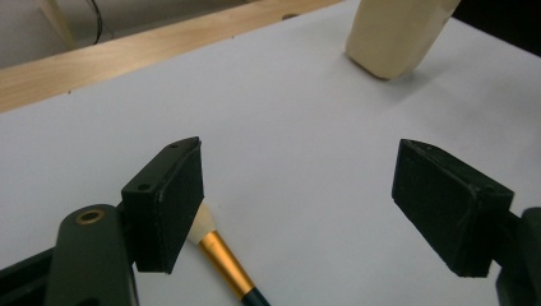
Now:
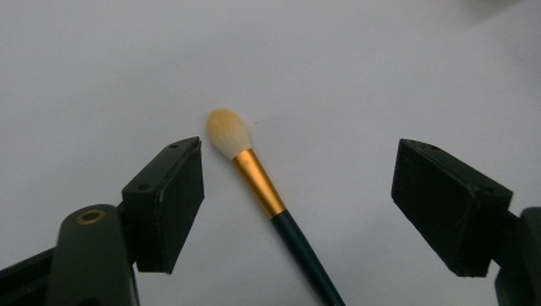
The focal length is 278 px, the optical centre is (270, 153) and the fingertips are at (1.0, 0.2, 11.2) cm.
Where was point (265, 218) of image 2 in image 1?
[235, 301]
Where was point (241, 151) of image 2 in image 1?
[206, 233]
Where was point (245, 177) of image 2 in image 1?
[212, 260]
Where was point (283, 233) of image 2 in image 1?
out of view
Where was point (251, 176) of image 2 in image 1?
[218, 258]
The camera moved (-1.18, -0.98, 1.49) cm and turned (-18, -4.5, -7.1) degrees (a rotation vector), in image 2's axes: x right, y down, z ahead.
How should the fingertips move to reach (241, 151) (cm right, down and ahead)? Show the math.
In image 1: (206, 233)
Lens distortion: small
Corrected for the turn = (206, 233) rotated by (18, 4.5, 7.1) degrees = (227, 137)
Parallax in x = 227 − 241 = -14 px
Pixels from centre = 227 − 270 = -43 px
Depth = (focal length × move right − pixels from centre × move ahead) / parallax = (278 × (-1.18) − (-43) × 1.49) / (-14) = (-328.04 − (-64.07)) / (-14) = -263.97 / (-14) = 18.9 cm
Right of the camera = (x − centre x) × depth / focal length = (241 − 270) × 18.9 / 278 = -2.0 cm
Down from the camera = (y − centre y) × depth / focal length = (151 − 153) × 18.9 / 278 = -0.1 cm
Offset = (right, down, depth) − fingertips = (-2.0, -0.1, 18.9) − (1.0, 0.2, 11.2) = (-3.0, -0.3, 7.7) cm
Between the fingers? no
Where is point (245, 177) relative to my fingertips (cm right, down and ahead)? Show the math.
In image 1: (212, 260)
Lens distortion: small
Corrected for the turn = (212, 260) rotated by (18, 4.5, 7.1) degrees = (231, 161)
Parallax in y = 161 − 177 = -16 px
Pixels from centre = 161 − 153 = 8 px
Depth = (focal length × move down − pixels from centre × move ahead) / parallax = (278 × (-0.98) − 8 × 1.49) / (-16) = (-272.44 − 11.92) / (-16) = -284.36 / (-16) = 17.8 cm
Right of the camera = (x − centre x) × depth / focal length = (245 − 270) × 17.8 / 278 = -1.6 cm
Down from the camera = (y − centre y) × depth / focal length = (177 − 153) × 17.8 / 278 = 1.5 cm
Offset = (right, down, depth) − fingertips = (-1.6, 1.5, 17.8) − (1.0, 0.2, 11.2) = (-2.6, 1.3, 6.6) cm
Between the fingers? no
